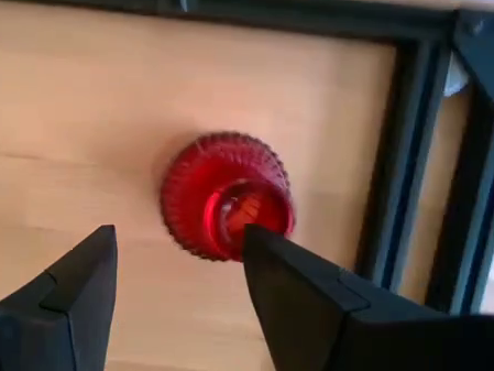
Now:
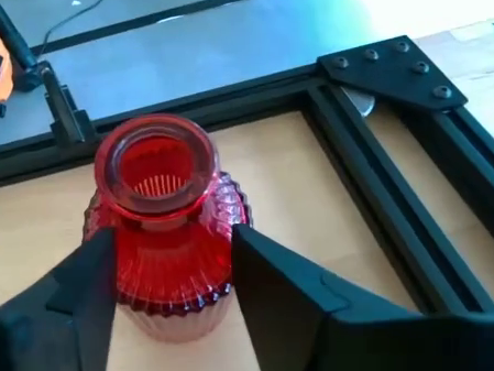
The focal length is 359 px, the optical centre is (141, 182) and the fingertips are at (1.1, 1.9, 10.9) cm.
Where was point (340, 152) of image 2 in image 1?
[399, 112]
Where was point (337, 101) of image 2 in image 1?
[435, 67]
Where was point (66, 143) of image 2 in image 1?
out of view
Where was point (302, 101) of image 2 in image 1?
[406, 44]
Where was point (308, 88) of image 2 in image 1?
[423, 38]
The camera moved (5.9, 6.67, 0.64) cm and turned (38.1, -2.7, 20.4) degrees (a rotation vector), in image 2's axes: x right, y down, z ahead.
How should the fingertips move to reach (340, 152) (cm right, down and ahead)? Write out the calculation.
Same point in image 1: (399, 112)
Lens distortion: small
Without the rotation = (399, 112) rotated by (-38.1, 2.7, -20.4) degrees = (430, 261)
Parallax in y = 261 − 152 = 109 px
Pixels from centre = 261 − 182 = 79 px
Depth = (focal length × move down − pixels from centre × move ahead) ÷ parallax = (359 × 6.67 − 79 × 0.64) ÷ 109 = (2394.53 − 50.56) ÷ 109 = 2343.97 ÷ 109 = 21.5 cm
Right of the camera = (x − centre x) × depth ÷ focal length = (340 − 141) × 21.5 ÷ 359 = 11.9 cm
Down from the camera = (y − centre y) × depth ÷ focal length = (152 − 182) × 21.5 ÷ 359 = -1.8 cm
Offset = (right, down, depth) − fingertips = (11.9, -1.8, 21.5) − (1.1, 1.9, 10.9) = (10.8, -3.7, 10.6) cm
Would closing now pinch that exact spot? no
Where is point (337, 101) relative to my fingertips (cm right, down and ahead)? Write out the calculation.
Same point in image 1: (435, 67)
Lens distortion: small
Without the rotation = (435, 67) rotated by (-38.1, 2.7, -20.4) degrees = (426, 211)
Parallax in y = 211 − 101 = 110 px
Pixels from centre = 211 − 182 = 29 px
Depth = (focal length × move down − pixels from centre × move ahead) ÷ parallax = (359 × 6.67 − 29 × 0.64) ÷ 110 = (2394.53 − 18.56) ÷ 110 = 2375.97 ÷ 110 = 21.6 cm
Right of the camera = (x − centre x) × depth ÷ focal length = (337 − 141) × 21.6 ÷ 359 = 11.8 cm
Down from the camera = (y − centre y) × depth ÷ focal length = (101 − 182) × 21.6 ÷ 359 = -4.9 cm
Offset = (right, down, depth) − fingertips = (11.8, -4.9, 21.6) − (1.1, 1.9, 10.9) = (10.7, -6.8, 10.7) cm
Would closing now pinch that exact spot? no
